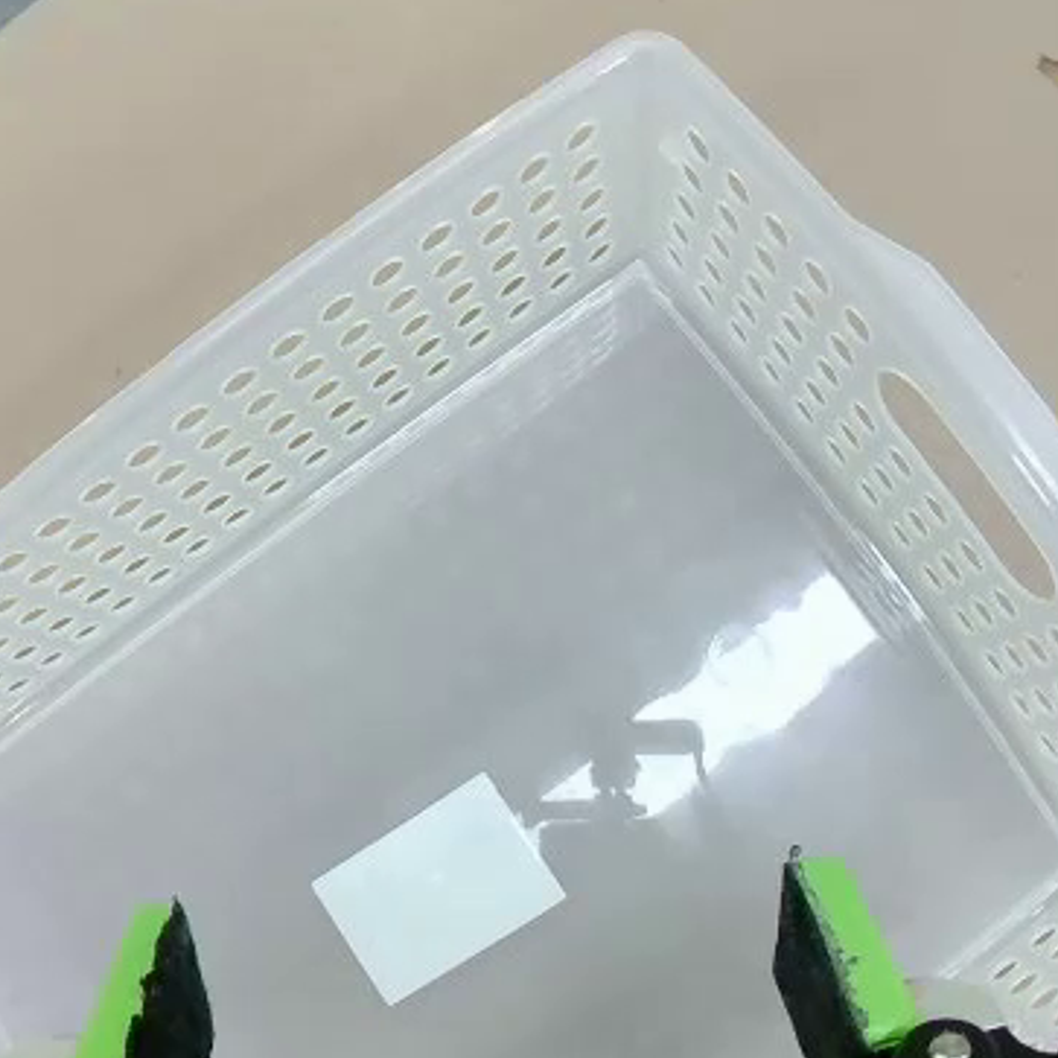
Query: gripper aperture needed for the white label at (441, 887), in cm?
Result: about 3.6 centimetres
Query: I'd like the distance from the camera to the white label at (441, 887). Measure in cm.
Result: about 23.9 centimetres
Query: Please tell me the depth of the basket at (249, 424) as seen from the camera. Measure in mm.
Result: about 214 millimetres
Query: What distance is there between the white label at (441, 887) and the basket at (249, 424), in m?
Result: about 0.113 metres
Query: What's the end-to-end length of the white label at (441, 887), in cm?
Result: about 5.1 centimetres
